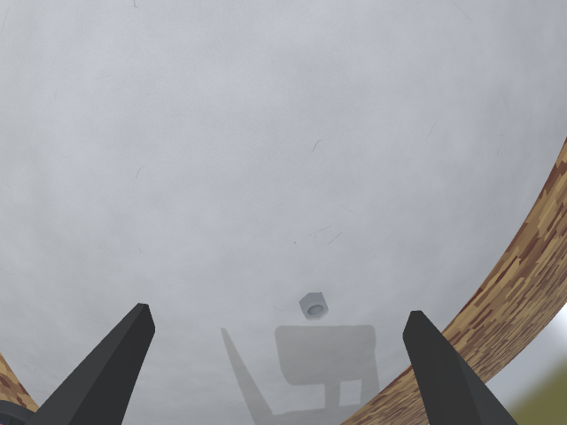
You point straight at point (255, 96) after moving 0.4 inches left and 3.0 inches up.
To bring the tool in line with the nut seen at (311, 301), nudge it right.
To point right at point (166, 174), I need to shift 2.0 inches left and 1.7 inches up.
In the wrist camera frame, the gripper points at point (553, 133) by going up.
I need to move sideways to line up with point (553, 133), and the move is 8.7 inches right.
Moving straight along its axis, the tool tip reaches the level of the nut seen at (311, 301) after 2.6 inches.
